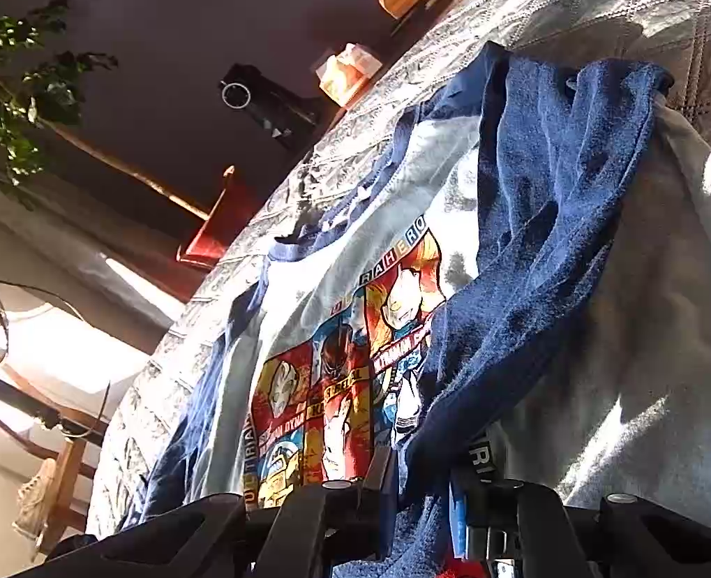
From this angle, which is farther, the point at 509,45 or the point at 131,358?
the point at 131,358

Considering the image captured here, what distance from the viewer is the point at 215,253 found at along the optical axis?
1146 mm

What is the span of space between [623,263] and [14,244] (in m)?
1.436

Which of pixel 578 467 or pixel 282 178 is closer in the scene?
pixel 578 467

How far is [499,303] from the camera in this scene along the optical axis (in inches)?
7.62

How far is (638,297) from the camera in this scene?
0.152m

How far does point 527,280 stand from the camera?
178 millimetres

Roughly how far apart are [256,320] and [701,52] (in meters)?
0.366

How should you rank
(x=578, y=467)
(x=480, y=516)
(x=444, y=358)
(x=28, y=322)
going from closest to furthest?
(x=480, y=516), (x=578, y=467), (x=444, y=358), (x=28, y=322)

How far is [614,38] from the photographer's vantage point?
0.238 metres

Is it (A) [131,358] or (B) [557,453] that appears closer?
(B) [557,453]

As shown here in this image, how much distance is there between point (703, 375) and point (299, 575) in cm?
12.0

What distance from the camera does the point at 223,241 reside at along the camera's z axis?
113.2 cm

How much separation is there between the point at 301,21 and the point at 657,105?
3.906 feet

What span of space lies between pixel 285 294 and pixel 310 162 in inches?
7.76

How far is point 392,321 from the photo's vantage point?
26.6cm

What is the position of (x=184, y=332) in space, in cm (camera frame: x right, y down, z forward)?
(-21.9, 5.2, 64.0)

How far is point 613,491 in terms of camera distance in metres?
0.126

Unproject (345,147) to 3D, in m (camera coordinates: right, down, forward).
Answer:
(-0.012, -0.132, 0.476)

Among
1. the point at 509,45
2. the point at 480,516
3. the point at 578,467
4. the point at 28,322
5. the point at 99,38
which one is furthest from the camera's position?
the point at 28,322

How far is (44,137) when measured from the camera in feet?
3.515

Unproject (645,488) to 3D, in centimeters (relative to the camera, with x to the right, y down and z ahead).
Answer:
(7.8, 5.3, 11.8)

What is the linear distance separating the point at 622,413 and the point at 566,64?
0.214m
